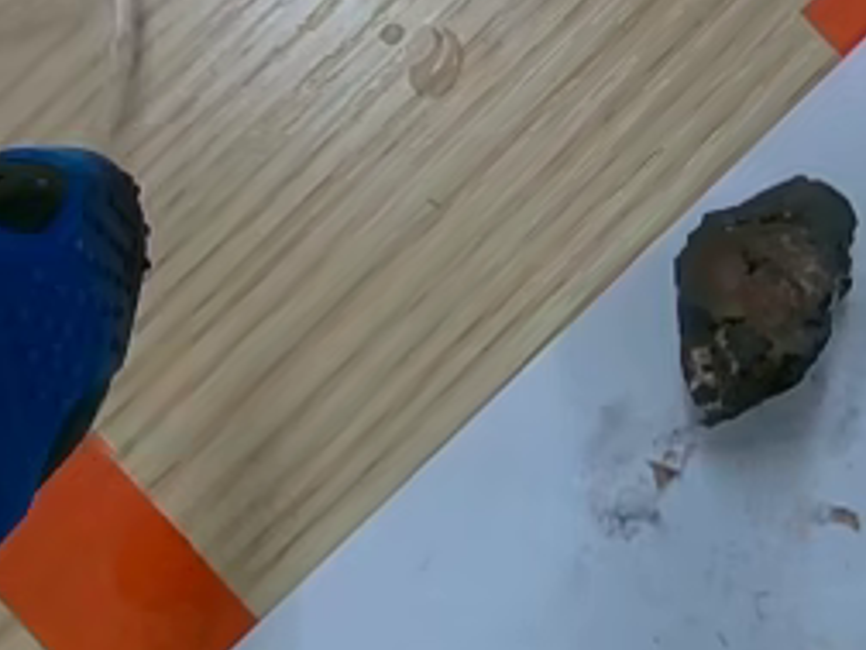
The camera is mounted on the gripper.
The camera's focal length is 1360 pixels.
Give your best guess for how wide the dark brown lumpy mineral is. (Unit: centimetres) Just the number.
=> 2.0
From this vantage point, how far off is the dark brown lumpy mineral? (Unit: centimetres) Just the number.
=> 14.0
